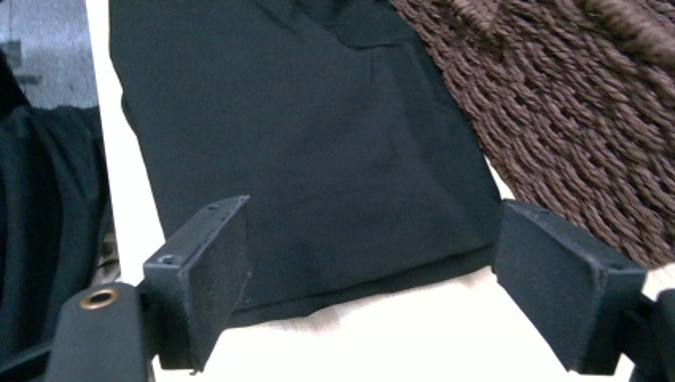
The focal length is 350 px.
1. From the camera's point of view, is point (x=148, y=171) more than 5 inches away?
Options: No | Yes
Yes
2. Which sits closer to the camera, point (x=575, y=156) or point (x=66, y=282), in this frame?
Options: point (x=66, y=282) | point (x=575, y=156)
point (x=575, y=156)
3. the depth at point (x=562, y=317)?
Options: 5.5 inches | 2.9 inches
2.9 inches
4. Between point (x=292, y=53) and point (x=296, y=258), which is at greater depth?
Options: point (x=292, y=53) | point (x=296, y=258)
point (x=292, y=53)
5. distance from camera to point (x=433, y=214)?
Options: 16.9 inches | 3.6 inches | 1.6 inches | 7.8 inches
7.8 inches
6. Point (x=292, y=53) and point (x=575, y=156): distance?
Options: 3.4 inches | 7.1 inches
7.1 inches
